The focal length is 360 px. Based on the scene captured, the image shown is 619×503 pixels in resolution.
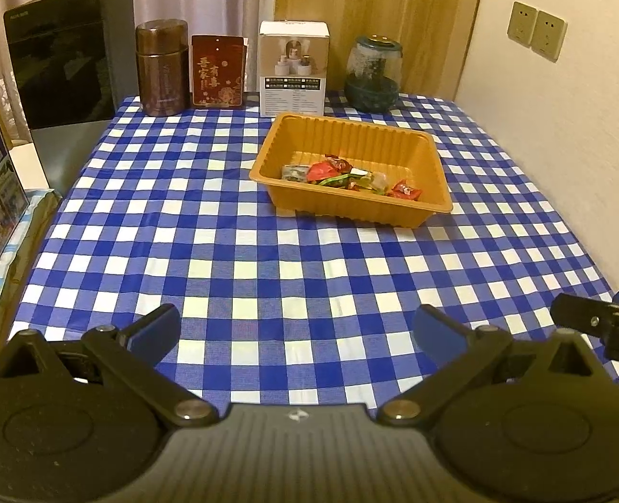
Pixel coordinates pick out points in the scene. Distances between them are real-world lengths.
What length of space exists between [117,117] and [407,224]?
0.635 m

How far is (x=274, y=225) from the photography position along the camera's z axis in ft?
1.613

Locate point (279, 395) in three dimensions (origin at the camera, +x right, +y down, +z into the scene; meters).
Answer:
(-0.028, 0.141, 0.328)

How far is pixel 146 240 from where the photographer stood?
0.441m

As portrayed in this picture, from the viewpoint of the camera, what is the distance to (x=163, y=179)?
533mm

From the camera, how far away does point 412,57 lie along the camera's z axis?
77.9cm

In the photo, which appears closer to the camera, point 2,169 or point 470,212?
point 470,212

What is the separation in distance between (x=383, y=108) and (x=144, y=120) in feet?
1.740

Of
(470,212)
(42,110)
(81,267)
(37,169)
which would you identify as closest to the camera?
(81,267)

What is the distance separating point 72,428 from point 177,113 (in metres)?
0.756

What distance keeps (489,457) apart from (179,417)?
2.19 inches

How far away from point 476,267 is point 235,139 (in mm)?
474

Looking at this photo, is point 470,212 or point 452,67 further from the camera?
point 452,67

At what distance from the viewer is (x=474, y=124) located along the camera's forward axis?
2.600ft

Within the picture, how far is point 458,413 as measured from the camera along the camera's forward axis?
0.194ft

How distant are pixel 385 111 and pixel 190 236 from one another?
0.543m

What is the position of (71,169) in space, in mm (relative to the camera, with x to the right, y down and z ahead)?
(-739, -241, 908)

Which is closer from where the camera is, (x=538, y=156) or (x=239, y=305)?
(x=239, y=305)

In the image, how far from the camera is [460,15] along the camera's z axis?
695 millimetres

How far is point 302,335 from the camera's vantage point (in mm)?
379

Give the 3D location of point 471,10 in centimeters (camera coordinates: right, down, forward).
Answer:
(42.3, -60.1, 68.5)

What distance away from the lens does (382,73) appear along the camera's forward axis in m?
0.687

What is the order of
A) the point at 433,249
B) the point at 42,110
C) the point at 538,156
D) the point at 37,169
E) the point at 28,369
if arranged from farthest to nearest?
1. the point at 37,169
2. the point at 42,110
3. the point at 538,156
4. the point at 433,249
5. the point at 28,369
